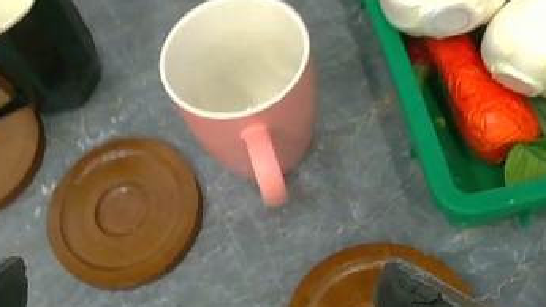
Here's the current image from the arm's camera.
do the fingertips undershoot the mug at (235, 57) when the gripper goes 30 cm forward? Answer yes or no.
no
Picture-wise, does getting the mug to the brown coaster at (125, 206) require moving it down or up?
down
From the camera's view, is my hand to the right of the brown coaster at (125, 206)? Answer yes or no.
yes
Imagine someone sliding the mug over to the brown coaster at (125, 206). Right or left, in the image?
left
